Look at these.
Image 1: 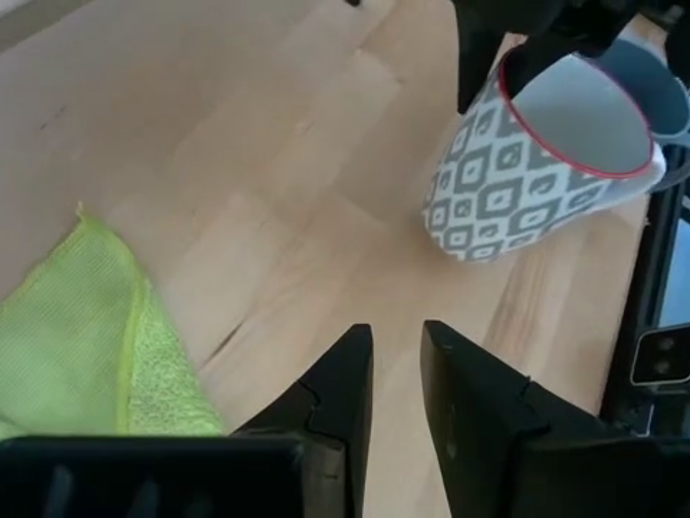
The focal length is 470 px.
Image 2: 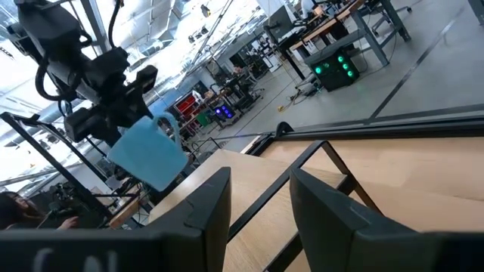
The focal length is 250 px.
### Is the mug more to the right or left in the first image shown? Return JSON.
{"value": "right"}

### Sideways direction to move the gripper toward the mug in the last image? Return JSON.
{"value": "left"}

